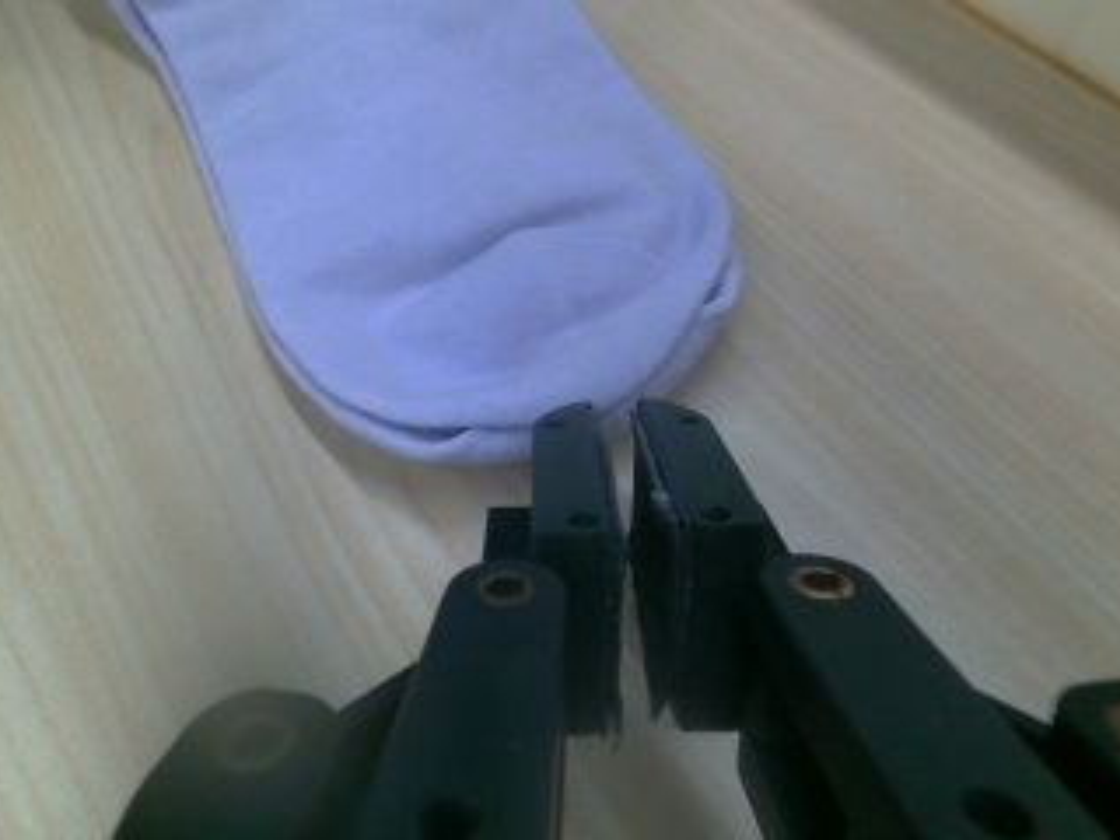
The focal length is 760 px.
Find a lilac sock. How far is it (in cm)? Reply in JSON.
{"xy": [474, 211], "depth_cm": 12.7}
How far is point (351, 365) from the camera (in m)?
0.111
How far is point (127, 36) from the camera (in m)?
0.172
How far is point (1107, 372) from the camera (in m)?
0.128
